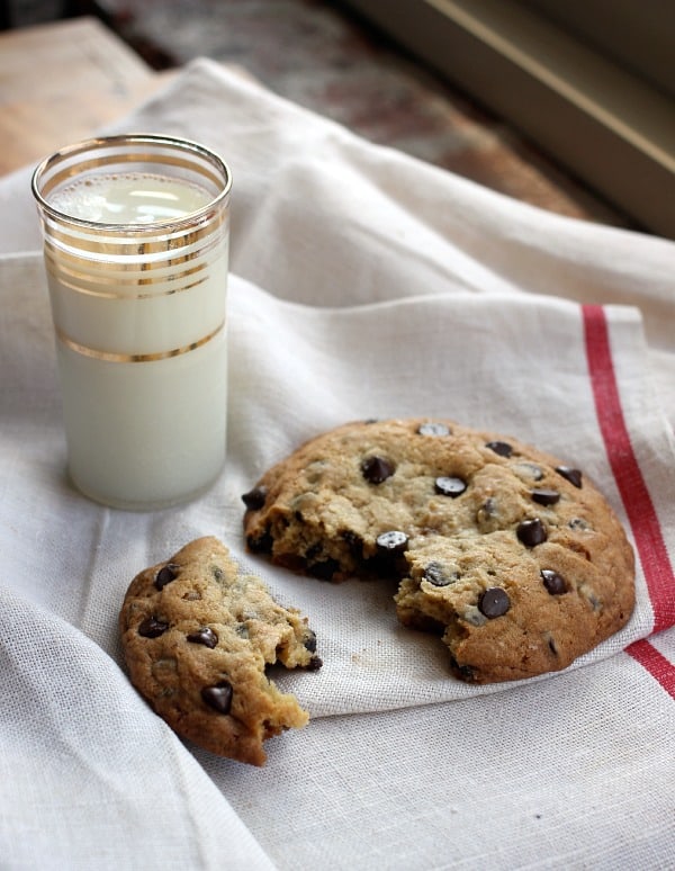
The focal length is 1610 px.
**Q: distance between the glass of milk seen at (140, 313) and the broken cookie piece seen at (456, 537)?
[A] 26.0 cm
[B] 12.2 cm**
B

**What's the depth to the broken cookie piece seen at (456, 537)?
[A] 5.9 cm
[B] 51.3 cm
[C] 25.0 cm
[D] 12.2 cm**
B

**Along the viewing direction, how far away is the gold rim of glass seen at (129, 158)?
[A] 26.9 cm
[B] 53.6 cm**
B

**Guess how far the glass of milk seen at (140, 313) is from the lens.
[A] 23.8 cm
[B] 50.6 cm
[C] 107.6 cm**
B

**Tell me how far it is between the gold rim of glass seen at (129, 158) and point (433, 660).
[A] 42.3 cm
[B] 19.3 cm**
B

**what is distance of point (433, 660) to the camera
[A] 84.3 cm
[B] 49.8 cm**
B

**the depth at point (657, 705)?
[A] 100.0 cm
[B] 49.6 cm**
B

